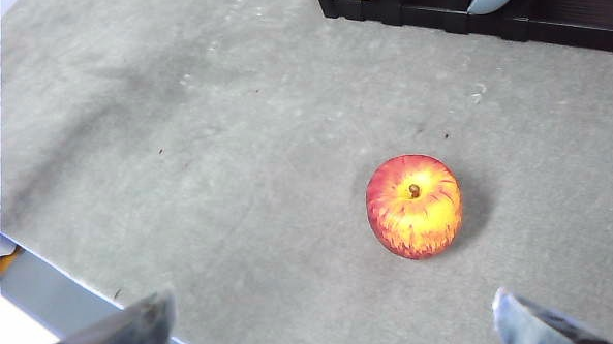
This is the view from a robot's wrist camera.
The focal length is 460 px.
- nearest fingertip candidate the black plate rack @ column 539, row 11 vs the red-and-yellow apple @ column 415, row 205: The red-and-yellow apple
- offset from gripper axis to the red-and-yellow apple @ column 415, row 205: 0.052 m right / 0.038 m down
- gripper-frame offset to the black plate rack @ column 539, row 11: 0.184 m right / 0.088 m up / 0.351 m forward
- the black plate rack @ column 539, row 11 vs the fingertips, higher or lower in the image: Higher
